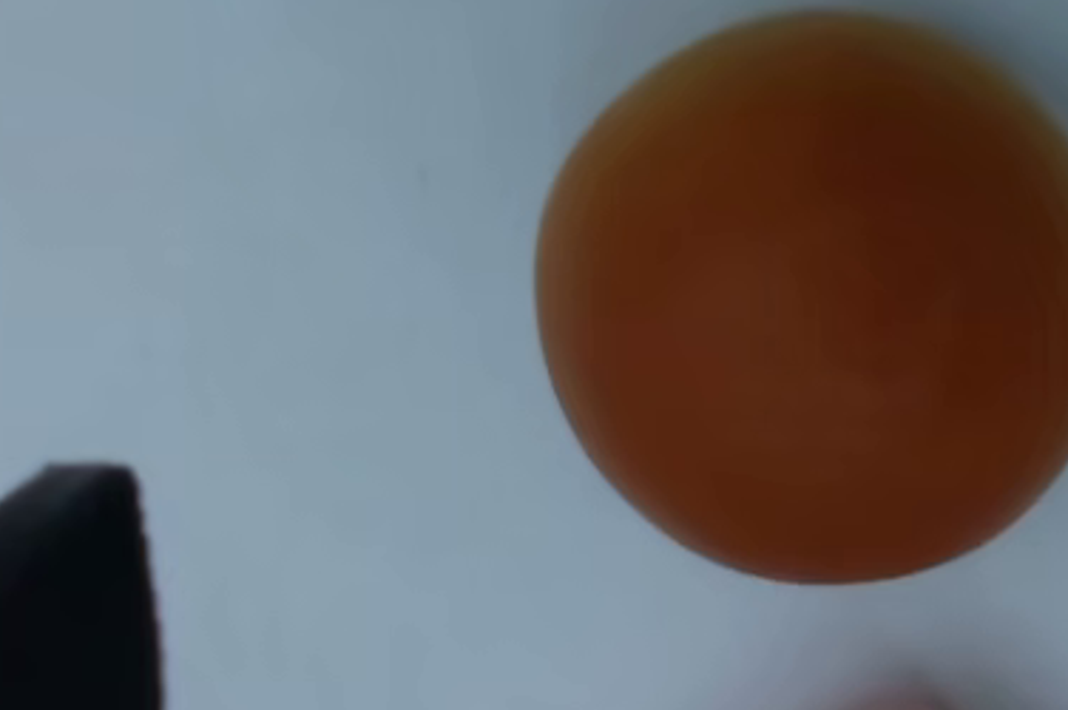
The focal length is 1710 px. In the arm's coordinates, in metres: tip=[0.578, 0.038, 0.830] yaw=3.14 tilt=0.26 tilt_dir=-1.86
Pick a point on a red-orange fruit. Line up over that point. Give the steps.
Red-orange fruit: pixel (827, 262)
Where the gripper would land: (717, 281)
Error right in the image ≈ 0.013 m
Error up in the image ≈ 0.002 m
Image right, in the arm's axes = (cos(yaw), sin(yaw)) = (cos(3.14), sin(3.14)) = (-1.000, 0.002)
Image up, in the arm's axes = (-sin(yaw), cos(yaw)) = (-0.002, -1.000)
Move = error right × image right + error up × image up = 0.013 × (-1.000, 0.002) + 0.002 × (-0.002, -1.000) = (-0.013, -0.002) m
Target = tip + move = (0.578, 0.038) + (-0.013, -0.002) = (0.565, 0.036) m
Distance to move = √((-0.013)² + (-0.002)²) = 0.013 m
Lined up before the move (within 0.02 m)? 0.013 < 0.02, so yes
